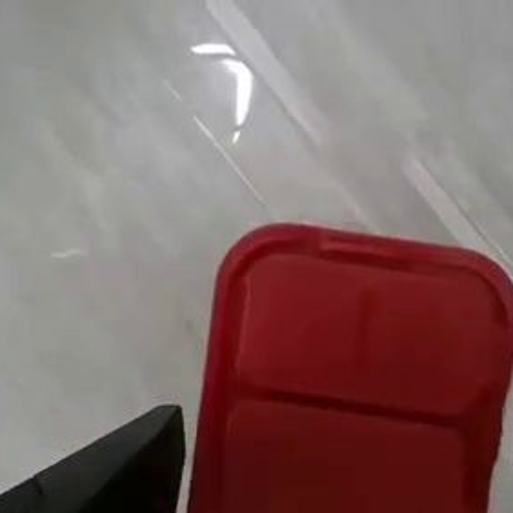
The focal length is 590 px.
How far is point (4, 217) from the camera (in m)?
0.172
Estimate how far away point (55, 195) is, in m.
0.171
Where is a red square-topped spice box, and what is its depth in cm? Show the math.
Pixel: (350, 428)
Endpoints: (199, 413), (495, 457)
Size in the image = sqrt((495 - 199)^2 + (457 - 413)^2) = 299 px
True size: about 4.8 cm
Depth = focal length * true size / size in the image = 590 * 4.8 / 299 = 9.5 cm
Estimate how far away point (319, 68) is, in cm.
16.5
